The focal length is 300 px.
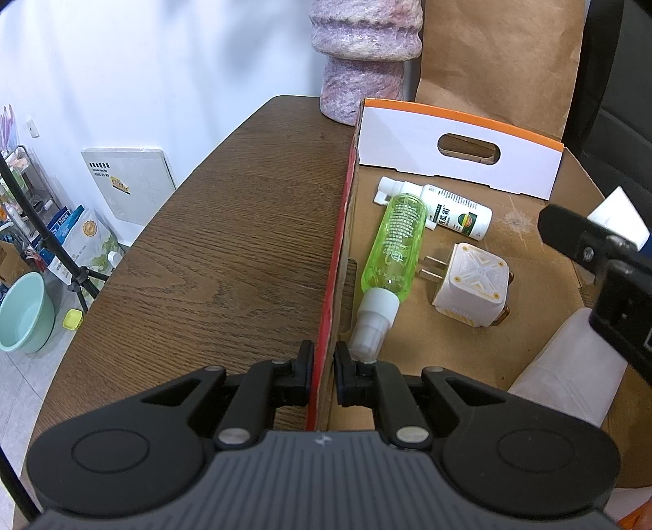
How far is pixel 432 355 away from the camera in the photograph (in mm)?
184

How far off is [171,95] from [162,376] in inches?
23.41

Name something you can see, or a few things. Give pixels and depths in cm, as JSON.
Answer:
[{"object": "table", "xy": [228, 245], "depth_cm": 24.2}, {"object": "frosted container", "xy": [567, 371], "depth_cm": 12.9}, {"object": "white bottle", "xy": [448, 212], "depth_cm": 22.9}, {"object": "white plug", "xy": [473, 292], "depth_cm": 17.1}, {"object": "green bottle", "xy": [397, 249], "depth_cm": 19.2}]

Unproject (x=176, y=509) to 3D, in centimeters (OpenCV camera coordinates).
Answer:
(-2.4, 3.8, 3.4)

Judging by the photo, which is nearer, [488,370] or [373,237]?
[488,370]

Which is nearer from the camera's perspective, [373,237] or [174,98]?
[373,237]

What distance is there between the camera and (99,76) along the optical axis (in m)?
0.478

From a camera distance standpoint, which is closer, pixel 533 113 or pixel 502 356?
pixel 502 356

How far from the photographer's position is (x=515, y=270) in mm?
222

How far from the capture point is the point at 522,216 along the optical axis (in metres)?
0.262

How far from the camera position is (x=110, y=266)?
1.060 meters

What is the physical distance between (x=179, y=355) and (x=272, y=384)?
0.129 m

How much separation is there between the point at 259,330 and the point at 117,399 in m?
0.118

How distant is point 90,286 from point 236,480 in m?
0.777

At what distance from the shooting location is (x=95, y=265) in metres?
0.999

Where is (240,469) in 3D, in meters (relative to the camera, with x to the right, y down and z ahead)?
(-0.016, 0.037, 0.046)

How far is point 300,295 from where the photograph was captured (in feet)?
0.702

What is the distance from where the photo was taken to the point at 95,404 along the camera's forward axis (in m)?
0.159
